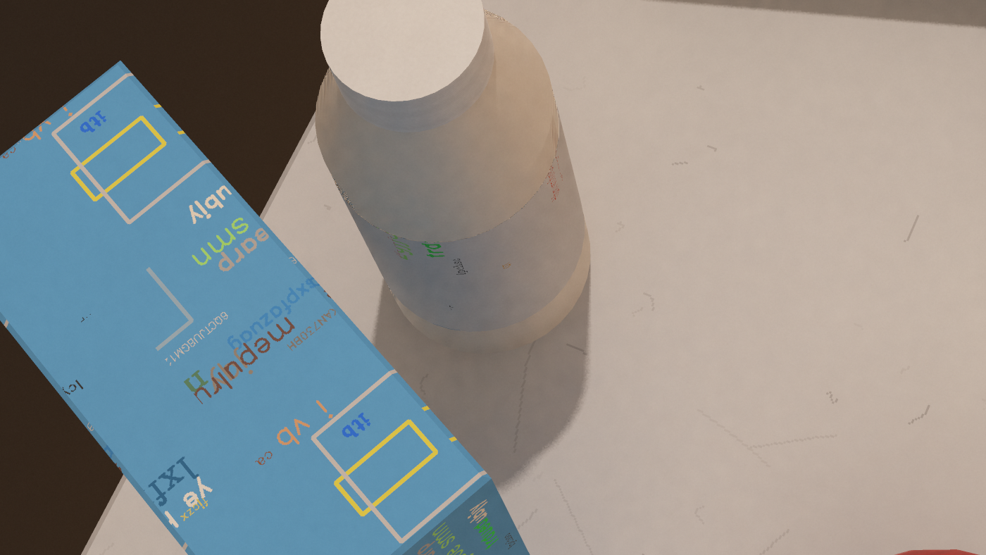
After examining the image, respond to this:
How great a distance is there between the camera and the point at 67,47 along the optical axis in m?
0.78

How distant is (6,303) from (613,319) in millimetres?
202

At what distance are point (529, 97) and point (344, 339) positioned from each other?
0.13 m

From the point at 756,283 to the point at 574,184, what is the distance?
53mm

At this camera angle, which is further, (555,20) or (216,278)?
(555,20)

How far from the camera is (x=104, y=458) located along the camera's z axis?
0.94 meters

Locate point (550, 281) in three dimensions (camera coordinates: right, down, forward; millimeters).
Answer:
(12, 1, 454)

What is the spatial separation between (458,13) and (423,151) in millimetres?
28

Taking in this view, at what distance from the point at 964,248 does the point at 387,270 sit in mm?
129

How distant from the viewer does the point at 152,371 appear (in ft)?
0.95

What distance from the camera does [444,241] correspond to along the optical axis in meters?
0.41

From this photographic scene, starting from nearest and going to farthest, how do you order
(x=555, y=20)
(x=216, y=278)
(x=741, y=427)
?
(x=216, y=278), (x=741, y=427), (x=555, y=20)

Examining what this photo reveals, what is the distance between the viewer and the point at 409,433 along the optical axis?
0.923 ft

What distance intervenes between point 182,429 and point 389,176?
12.2 centimetres

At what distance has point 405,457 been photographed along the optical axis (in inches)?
11.03

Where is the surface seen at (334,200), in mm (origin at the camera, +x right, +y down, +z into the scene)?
(-37, -18, 495)

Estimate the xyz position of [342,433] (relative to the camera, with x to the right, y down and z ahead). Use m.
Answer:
(-0.020, 0.021, 0.283)

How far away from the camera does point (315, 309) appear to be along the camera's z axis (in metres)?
0.29

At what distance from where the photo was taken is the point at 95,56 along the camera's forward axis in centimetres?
79.9

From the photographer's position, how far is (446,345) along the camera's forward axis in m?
0.48

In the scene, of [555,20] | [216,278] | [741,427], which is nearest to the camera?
[216,278]

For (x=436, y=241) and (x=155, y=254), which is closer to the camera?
(x=155, y=254)
